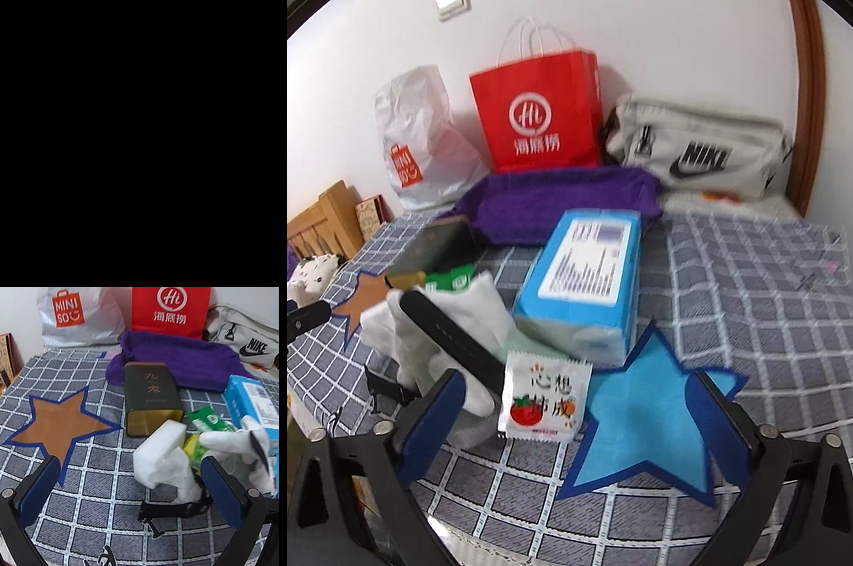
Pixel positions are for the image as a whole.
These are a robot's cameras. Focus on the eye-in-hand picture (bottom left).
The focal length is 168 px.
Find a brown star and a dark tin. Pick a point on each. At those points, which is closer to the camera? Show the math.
Brown star: pixel (62, 421), depth ≈ 26.7 cm
Dark tin: pixel (150, 397), depth ≈ 22.9 cm
Depths: 22.9 < 26.7
Answer: dark tin
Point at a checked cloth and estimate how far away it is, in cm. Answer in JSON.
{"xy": [92, 495], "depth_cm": 19.0}
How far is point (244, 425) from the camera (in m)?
0.19
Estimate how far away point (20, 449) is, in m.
0.22
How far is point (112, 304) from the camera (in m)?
0.40
